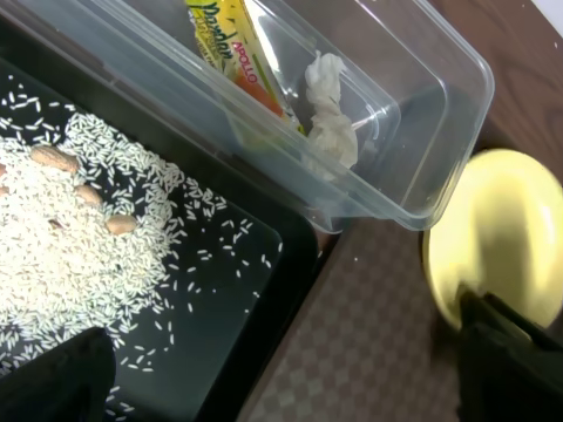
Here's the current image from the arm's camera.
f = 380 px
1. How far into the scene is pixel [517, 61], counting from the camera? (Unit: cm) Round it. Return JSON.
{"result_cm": 43}
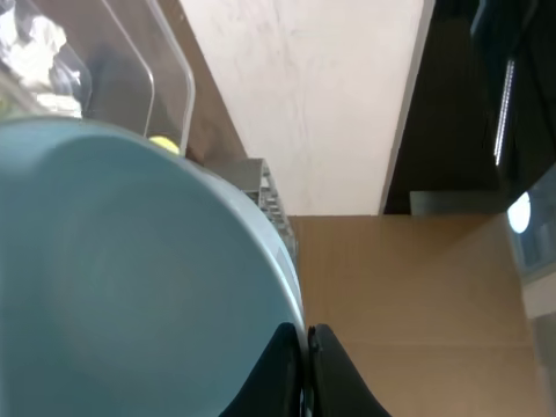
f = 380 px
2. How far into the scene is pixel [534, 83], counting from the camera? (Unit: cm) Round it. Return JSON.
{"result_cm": 113}
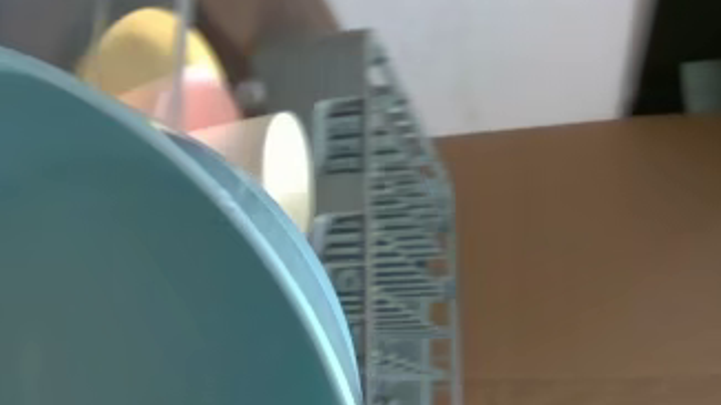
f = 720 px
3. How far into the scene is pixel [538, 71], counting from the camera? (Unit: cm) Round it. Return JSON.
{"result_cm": 101}
